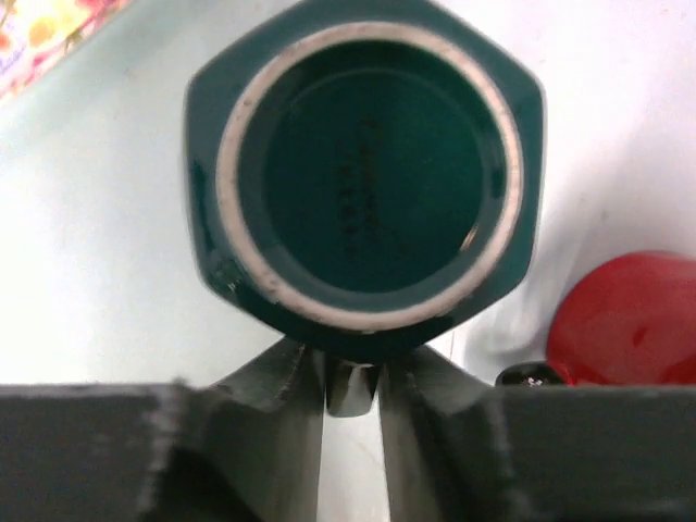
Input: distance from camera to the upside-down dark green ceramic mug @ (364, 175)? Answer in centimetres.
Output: 7.7 centimetres
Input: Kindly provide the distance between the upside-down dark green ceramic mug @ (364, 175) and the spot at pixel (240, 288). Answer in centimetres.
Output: 3.0 centimetres
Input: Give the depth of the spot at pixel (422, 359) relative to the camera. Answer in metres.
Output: 0.092 metres
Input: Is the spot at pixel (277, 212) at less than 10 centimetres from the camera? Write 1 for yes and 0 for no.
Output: 1
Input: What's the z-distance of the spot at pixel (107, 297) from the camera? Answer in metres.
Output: 0.178 metres
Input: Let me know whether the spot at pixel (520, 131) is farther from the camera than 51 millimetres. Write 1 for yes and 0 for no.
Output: 1
